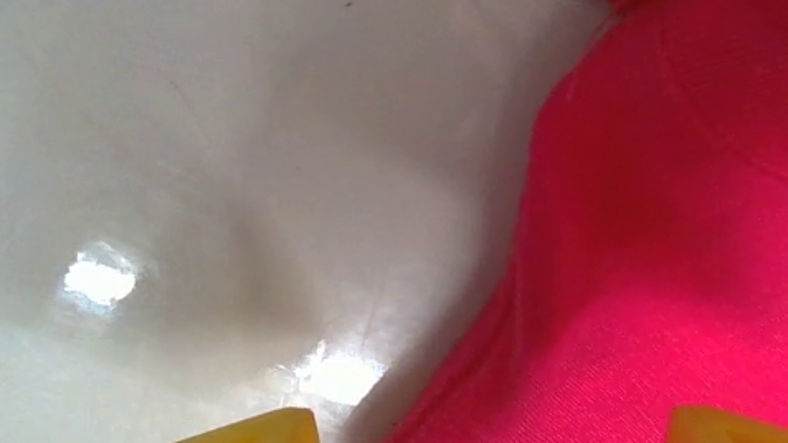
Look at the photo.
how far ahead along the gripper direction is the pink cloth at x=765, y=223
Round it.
2 centimeters

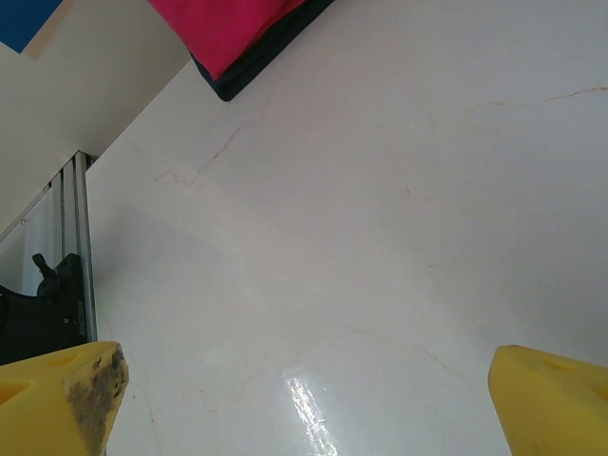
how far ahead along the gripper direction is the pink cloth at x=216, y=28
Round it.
31 centimeters

